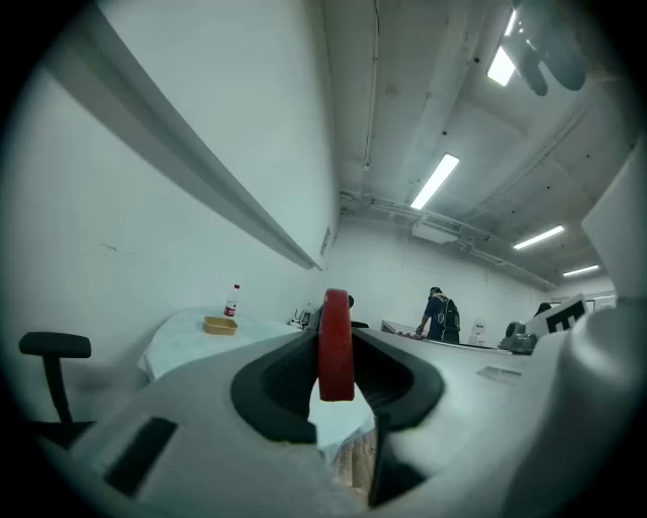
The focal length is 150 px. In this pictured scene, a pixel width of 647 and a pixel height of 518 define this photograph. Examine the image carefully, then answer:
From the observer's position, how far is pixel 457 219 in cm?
289.4

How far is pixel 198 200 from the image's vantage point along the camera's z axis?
62.2 cm

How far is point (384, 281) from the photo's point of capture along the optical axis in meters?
3.402

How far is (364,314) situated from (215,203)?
335.2 centimetres

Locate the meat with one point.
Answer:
(335, 346)

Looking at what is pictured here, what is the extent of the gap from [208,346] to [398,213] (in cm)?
363.0

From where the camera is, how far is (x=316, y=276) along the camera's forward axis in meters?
3.502

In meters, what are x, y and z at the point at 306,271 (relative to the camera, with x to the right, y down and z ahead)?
(-0.350, 0.254, 2.817)

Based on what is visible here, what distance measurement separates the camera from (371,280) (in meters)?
3.434

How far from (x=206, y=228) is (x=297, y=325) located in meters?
2.051

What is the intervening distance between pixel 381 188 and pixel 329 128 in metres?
1.736

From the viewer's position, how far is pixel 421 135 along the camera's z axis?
1552 millimetres

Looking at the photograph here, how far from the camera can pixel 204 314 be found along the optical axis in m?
0.732

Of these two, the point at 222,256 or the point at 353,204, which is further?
the point at 353,204

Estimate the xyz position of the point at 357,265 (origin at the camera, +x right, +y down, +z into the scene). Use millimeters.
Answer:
(746, 178, 3539)

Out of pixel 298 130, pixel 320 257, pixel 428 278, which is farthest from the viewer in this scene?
pixel 428 278

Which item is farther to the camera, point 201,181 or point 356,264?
point 356,264

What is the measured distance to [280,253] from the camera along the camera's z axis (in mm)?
1675
